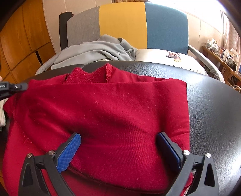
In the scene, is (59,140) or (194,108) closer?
(59,140)

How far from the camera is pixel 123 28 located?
52.8 centimetres

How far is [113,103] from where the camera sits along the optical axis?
0.403ft

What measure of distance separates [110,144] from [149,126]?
0.176 feet

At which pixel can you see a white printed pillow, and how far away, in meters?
[169,57], 0.425 meters

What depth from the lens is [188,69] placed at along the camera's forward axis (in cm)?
37.7

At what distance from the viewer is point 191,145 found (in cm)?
10.0

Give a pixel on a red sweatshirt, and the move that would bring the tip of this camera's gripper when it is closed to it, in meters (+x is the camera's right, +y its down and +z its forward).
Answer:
(114, 114), offset (-0.006, -0.024, -0.016)

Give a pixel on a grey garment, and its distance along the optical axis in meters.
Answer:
[96,49], 0.487 meters

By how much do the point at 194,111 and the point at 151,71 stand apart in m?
0.150

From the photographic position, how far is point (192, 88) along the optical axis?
177 millimetres

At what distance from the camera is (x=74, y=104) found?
4.90 inches

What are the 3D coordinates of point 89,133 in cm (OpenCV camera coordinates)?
(-3.7, 3.7, 11.1)

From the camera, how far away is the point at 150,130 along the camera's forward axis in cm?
11.1

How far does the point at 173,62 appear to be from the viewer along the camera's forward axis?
0.403m

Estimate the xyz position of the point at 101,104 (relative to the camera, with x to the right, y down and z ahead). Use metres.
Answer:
(-0.023, -0.001, 0.121)

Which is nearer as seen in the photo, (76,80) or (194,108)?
(194,108)

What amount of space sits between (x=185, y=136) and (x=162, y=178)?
59mm

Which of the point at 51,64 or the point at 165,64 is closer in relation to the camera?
the point at 165,64

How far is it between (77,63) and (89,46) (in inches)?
6.23
